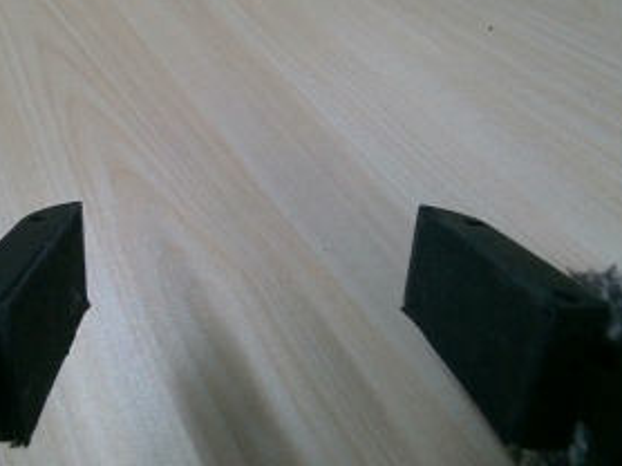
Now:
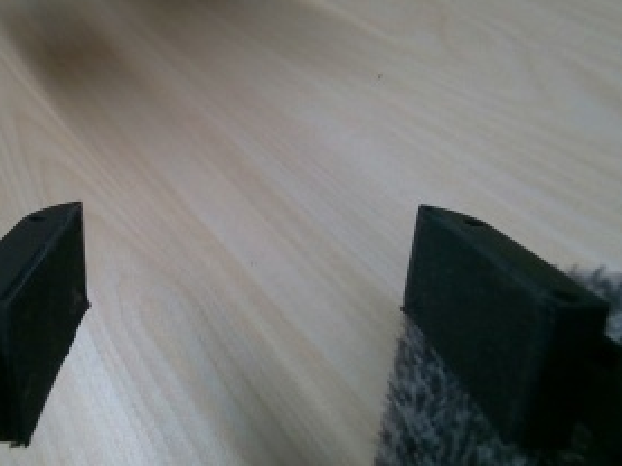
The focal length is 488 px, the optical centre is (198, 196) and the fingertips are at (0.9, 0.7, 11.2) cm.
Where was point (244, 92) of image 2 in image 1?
[319, 36]
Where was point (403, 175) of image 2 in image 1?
[521, 157]
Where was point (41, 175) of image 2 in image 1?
[67, 117]
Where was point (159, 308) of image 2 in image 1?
[210, 293]
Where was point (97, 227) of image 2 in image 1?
[134, 187]
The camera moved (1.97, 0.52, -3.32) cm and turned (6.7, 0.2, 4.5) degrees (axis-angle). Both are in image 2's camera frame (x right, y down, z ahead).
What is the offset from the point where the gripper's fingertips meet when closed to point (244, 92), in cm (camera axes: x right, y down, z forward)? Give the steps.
Same point in image 1: (319, 36)
Lens distortion: small
Without the rotation = (319, 36) rotated by (-6.7, -0.2, -4.5) degrees = (303, 89)
Disparity in x = 303 - 244 = 59 px
Pixels from centre = 303 - 198 = 105 px
Depth = (focal length * move right - pixels from centre * move ahead) / disparity = (488 * 1.97 - 105 * (-3.32)) / 59 = (961.36 - (-348.6)) / 59 = 1309.96 / 59 = 22.2 cm
Right of the camera = (x - centre x) * depth / focal length = (244 - 198) * 22.2 / 488 = 2.1 cm
Down from the camera = (y - centre y) * depth / focal length = (92 - 196) * 22.2 / 488 = -4.7 cm
From the fingertips = (right, down, depth) - fingertips = (2.1, -4.7, 22.2) - (0.9, 0.7, 11.2) = (1.2, -5.4, 11.0) cm
Between the fingers? no
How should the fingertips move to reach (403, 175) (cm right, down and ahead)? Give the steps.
Same point in image 1: (521, 157)
Lens distortion: small
Without the rotation = (521, 157) rotated by (-6.7, -0.2, -4.5) degrees = (515, 189)
Disparity in x = 515 - 403 = 112 px
Pixels from centre = 515 - 198 = 317 px
Depth = (focal length * move right - pixels from centre * move ahead) / disparity = (488 * 1.97 - 317 * (-3.32)) / 112 = (961.36 - (-1052.44)) / 112 = 2013.8 / 112 = 18.0 cm
Right of the camera = (x - centre x) * depth / focal length = (403 - 198) * 18.0 / 488 = 7.6 cm
Down from the camera = (y - centre y) * depth / focal length = (175 - 196) * 18.0 / 488 = -0.8 cm
From the fingertips = (right, down, depth) - fingertips = (7.6, -0.8, 18.0) - (0.9, 0.7, 11.2) = (6.7, -1.5, 6.8) cm
Between the fingers? no
